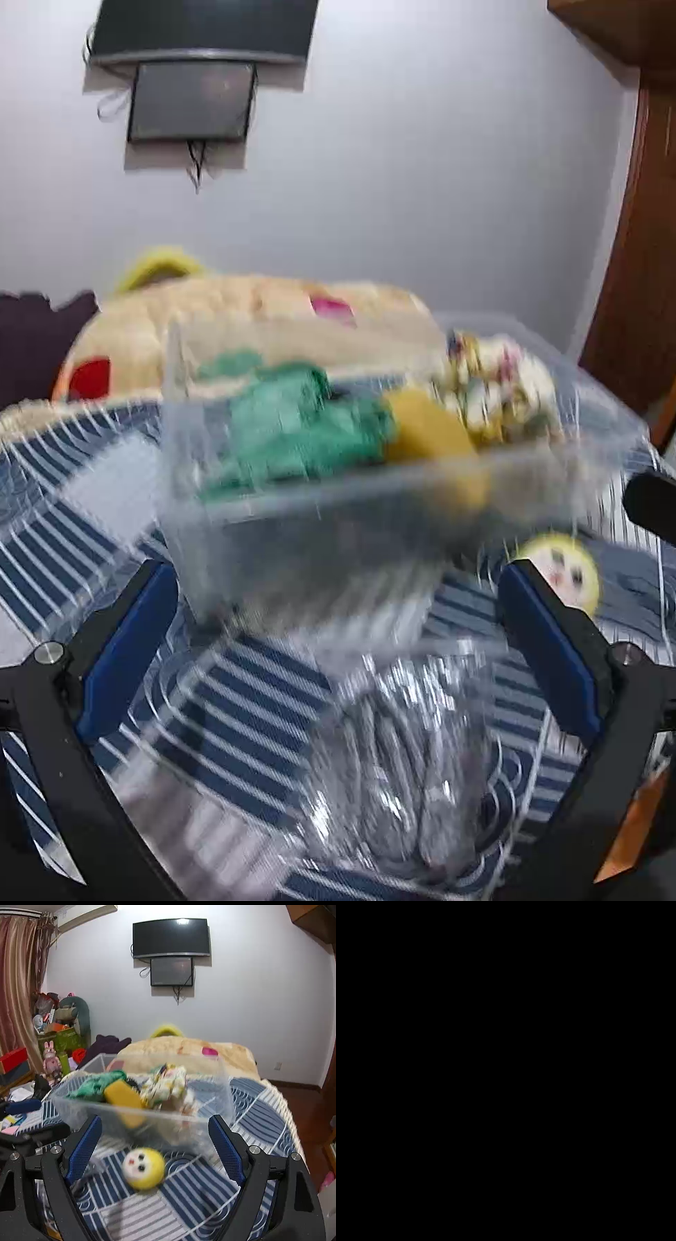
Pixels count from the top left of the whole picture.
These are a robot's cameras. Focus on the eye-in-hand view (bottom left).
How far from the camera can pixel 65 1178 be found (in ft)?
0.160

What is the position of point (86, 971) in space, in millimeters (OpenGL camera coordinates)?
(-893, 1179, -1376)

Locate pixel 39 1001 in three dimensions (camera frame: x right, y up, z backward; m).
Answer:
(-1.571, 0.915, -1.353)

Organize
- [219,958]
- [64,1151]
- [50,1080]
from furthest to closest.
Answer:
[219,958], [50,1080], [64,1151]

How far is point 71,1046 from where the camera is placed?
1440 millimetres

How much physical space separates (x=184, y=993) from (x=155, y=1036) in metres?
0.525

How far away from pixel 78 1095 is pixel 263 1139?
0.265 meters

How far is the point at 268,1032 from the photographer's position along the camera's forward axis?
1391 mm

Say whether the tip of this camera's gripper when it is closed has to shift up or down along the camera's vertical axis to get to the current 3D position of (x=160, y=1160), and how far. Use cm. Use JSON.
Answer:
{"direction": "down", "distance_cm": 5.4}

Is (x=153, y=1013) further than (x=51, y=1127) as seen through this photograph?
Yes

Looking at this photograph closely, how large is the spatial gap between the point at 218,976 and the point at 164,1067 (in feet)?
4.746

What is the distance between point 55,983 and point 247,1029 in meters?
2.368

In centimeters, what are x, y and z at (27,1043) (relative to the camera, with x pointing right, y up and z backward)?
(-152.8, 33.9, -123.8)

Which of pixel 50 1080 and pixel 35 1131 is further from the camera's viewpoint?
pixel 50 1080

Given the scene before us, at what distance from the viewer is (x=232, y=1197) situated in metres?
0.128

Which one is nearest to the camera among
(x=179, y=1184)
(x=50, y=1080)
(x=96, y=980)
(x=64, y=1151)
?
(x=64, y=1151)

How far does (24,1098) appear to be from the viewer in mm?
570

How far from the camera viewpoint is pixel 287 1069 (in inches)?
59.47

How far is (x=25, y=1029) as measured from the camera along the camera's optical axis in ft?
3.814

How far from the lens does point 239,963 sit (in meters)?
1.146

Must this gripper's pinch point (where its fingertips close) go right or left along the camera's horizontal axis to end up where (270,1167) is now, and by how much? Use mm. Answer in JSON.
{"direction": "right", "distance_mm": 65}

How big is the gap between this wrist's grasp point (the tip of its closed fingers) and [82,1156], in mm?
69

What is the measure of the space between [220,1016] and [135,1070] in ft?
4.455

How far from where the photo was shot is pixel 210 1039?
1550 millimetres

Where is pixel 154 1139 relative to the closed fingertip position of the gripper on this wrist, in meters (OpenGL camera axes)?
(-0.006, -0.044, -0.062)

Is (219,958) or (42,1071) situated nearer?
(219,958)

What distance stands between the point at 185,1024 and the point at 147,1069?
4.302 feet
